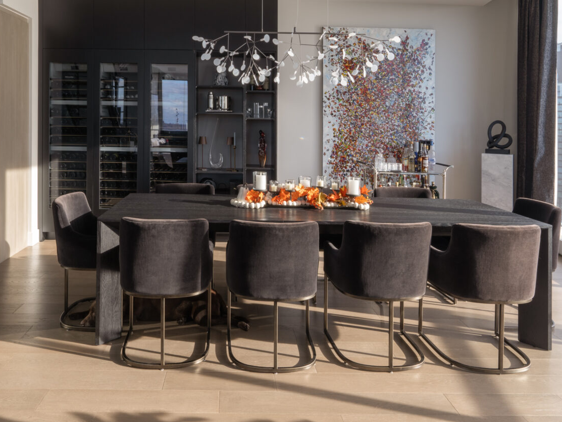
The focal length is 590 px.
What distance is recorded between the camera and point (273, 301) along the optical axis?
3.27m

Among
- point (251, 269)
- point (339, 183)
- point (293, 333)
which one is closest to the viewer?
point (251, 269)

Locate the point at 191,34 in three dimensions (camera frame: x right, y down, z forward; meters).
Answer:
(-0.95, -1.86, 5.93)

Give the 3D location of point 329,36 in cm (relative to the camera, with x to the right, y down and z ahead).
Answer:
(53, -192, 630)

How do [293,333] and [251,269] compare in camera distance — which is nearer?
[251,269]

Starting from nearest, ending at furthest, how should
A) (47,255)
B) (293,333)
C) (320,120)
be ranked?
(293,333)
(47,255)
(320,120)

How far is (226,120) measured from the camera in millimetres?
6400

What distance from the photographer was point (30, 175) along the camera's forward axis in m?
5.89

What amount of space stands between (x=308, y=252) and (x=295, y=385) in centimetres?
66

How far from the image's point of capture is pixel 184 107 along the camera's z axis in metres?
6.12

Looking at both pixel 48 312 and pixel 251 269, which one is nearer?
pixel 251 269

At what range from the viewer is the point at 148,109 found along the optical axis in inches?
237

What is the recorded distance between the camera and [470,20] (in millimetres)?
6814

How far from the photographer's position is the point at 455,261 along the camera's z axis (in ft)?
11.1

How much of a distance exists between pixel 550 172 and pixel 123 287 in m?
4.48

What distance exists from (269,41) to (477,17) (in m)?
2.98

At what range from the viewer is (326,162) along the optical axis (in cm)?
680

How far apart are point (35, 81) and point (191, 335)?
354cm

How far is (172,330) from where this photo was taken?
3.85 meters

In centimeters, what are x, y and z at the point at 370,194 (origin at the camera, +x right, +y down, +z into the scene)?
(73, -16, 498)

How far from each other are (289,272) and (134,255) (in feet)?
2.73

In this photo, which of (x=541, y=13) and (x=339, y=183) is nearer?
(x=339, y=183)

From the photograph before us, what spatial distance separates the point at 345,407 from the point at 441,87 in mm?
4809
